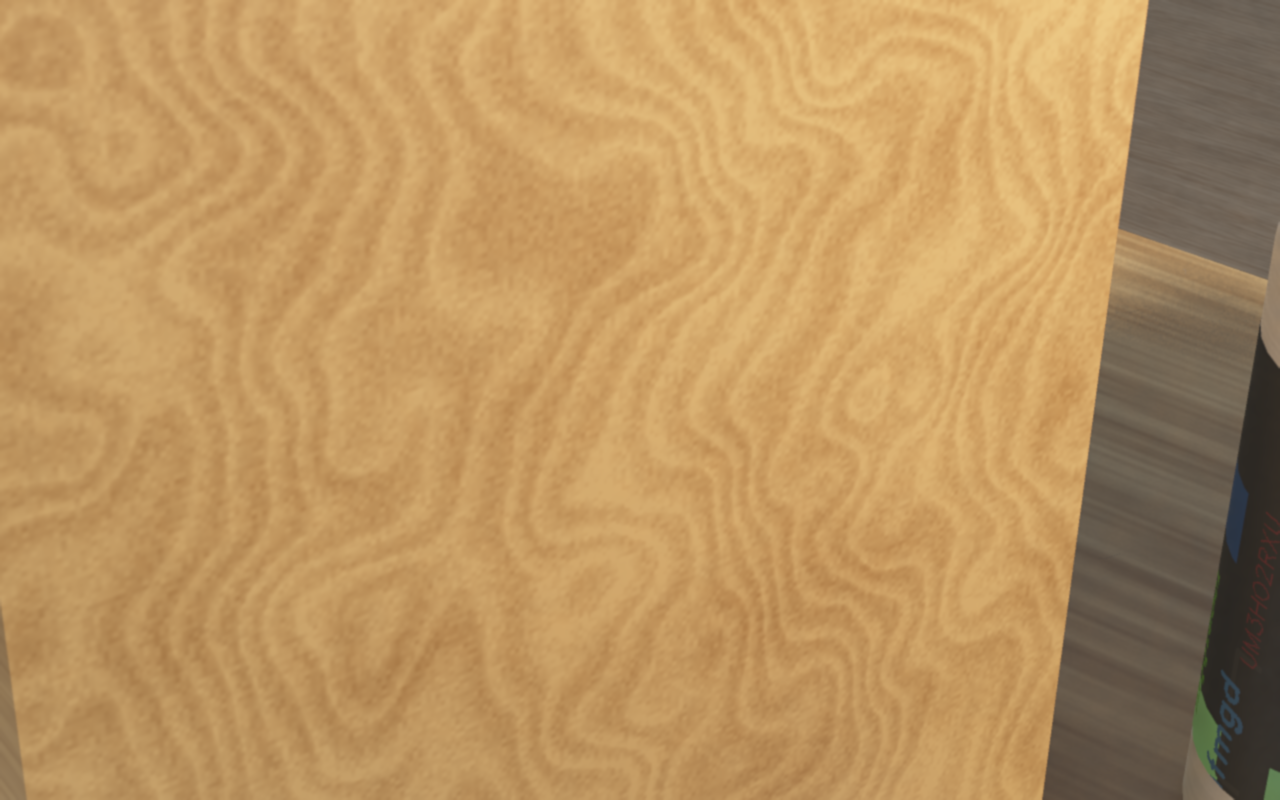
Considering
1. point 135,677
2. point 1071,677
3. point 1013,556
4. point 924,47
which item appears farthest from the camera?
point 1071,677

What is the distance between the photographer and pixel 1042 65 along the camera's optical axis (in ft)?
1.31

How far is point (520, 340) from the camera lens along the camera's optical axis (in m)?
0.36

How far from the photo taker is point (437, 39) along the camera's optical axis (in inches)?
13.07

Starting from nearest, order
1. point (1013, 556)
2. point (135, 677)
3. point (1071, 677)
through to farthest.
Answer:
point (135, 677)
point (1013, 556)
point (1071, 677)

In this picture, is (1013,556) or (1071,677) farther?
(1071,677)

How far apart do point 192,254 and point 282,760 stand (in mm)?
82

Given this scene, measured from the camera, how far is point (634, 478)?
389 mm

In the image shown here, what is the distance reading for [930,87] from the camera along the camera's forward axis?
1.271ft

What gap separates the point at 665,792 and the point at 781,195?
102mm

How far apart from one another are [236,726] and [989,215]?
0.13 meters

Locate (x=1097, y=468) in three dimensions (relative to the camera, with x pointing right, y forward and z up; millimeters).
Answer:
(102, 611, -15)

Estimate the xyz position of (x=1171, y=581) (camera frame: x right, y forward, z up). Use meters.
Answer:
(0.111, 0.577, -0.038)

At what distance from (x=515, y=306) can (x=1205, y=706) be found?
0.20 metres

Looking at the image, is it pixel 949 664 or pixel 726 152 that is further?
pixel 949 664

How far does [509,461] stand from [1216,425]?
0.966ft

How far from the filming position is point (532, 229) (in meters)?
0.36

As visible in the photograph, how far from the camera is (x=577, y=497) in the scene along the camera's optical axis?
0.38 m

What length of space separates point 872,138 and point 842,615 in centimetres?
8.5

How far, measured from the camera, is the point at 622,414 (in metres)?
0.38

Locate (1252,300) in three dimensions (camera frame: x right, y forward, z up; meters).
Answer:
(0.150, 0.674, 0.024)

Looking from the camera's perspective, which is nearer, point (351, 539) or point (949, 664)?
point (351, 539)

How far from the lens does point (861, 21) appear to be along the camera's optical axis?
373 millimetres
